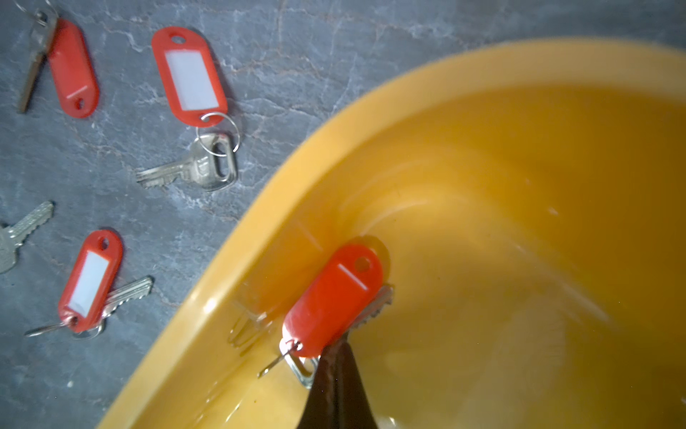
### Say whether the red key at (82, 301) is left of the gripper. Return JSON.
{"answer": true}

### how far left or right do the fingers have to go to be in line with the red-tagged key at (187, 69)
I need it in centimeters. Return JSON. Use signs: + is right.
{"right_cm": -6.6}

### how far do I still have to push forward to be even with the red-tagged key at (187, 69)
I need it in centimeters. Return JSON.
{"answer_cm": 5.7}

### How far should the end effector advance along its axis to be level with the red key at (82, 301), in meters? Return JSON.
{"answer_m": 0.025}

